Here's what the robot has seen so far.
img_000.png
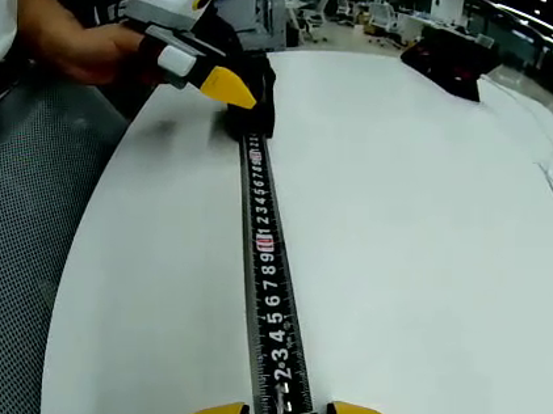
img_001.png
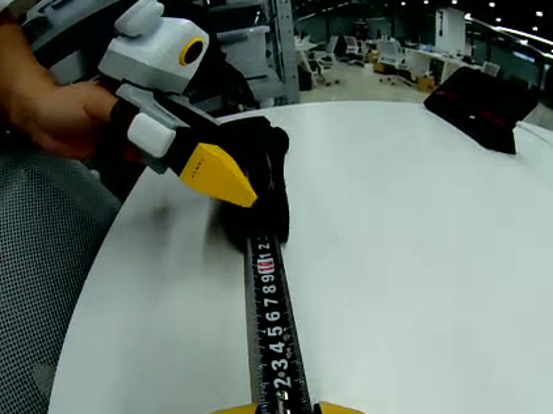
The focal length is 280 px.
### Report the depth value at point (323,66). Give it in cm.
383.7cm

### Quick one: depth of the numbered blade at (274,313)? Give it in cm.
13.4cm

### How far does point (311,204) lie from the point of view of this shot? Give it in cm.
24.9cm

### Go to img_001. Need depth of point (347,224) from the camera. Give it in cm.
22.2cm

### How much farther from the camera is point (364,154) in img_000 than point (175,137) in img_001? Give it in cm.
8.9cm

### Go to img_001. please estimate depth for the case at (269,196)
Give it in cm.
18.7cm

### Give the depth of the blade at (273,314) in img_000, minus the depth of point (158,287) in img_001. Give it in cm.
-5.5cm

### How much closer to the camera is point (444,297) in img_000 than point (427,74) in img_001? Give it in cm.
313.2cm

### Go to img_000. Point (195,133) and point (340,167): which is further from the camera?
point (195,133)

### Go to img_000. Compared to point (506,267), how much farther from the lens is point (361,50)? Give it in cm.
278.5cm

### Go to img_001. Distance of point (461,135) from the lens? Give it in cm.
38.9cm

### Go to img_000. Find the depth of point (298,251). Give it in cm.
17.4cm

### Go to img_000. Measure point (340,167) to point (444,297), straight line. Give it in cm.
13.7cm

